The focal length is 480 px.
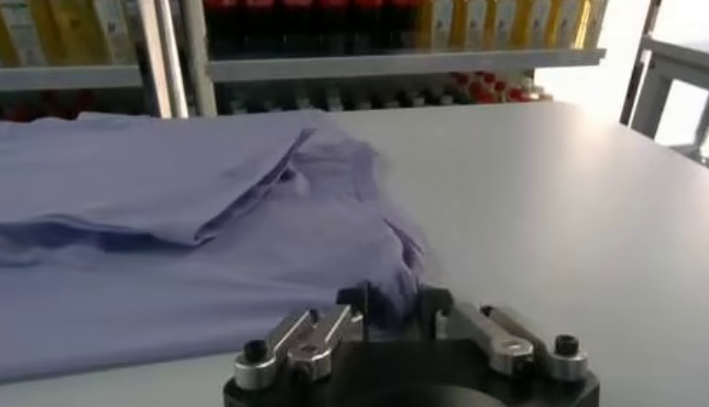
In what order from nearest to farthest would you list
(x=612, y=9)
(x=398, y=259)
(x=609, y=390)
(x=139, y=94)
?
1. (x=609, y=390)
2. (x=398, y=259)
3. (x=139, y=94)
4. (x=612, y=9)

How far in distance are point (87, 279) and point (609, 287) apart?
0.262 metres

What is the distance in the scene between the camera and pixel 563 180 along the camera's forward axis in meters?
0.334

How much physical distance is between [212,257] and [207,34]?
0.766 m

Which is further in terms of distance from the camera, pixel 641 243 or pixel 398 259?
pixel 641 243

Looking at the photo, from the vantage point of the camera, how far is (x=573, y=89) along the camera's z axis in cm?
172.4

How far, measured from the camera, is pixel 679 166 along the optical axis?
0.353 meters

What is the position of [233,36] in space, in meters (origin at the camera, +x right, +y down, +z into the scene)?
(-0.230, -0.320, 0.917)

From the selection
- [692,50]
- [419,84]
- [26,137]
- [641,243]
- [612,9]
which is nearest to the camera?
[641,243]

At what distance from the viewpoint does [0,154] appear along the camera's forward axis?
0.363 meters

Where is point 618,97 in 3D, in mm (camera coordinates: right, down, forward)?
(1009, -404, 1739)

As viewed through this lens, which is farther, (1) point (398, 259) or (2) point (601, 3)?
(2) point (601, 3)

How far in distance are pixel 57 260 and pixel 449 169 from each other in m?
0.250

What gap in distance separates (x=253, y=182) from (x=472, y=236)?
0.142m

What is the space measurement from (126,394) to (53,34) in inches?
35.48

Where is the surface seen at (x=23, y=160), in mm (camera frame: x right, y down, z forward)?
(-240, -31, 358)

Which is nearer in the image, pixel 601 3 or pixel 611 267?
pixel 611 267

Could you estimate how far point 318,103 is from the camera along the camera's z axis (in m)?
1.126

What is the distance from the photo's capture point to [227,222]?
0.285 meters

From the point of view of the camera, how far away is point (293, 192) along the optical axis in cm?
31.5

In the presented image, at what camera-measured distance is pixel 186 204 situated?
0.948 ft

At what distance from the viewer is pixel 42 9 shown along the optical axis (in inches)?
33.33

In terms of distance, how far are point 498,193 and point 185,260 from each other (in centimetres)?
20.1
